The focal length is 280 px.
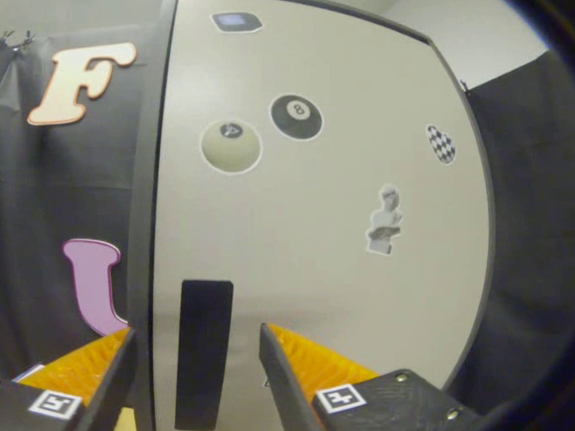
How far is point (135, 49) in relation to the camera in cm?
57.5

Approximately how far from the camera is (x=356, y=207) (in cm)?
19.3

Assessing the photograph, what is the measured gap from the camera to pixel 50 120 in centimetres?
48.7

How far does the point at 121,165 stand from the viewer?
21.36 inches

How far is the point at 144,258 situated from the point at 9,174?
2.285 ft

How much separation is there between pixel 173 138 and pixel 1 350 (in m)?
0.86

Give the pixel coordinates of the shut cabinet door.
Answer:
(313, 242)

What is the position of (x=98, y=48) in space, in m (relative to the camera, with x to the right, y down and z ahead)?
(-0.492, -0.582, 0.537)

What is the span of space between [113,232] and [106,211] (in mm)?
59

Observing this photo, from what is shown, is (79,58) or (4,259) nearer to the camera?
(4,259)

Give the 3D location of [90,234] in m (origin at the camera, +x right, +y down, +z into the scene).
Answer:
(-0.431, 0.049, 0.507)

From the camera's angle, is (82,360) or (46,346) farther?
(46,346)

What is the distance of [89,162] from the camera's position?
51.7 cm

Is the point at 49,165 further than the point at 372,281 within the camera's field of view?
Yes

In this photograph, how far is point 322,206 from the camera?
0.605 ft

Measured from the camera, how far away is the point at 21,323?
0.41 m

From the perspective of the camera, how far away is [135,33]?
1.907 feet

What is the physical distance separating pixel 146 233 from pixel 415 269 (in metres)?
0.20

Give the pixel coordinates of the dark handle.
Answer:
(203,353)
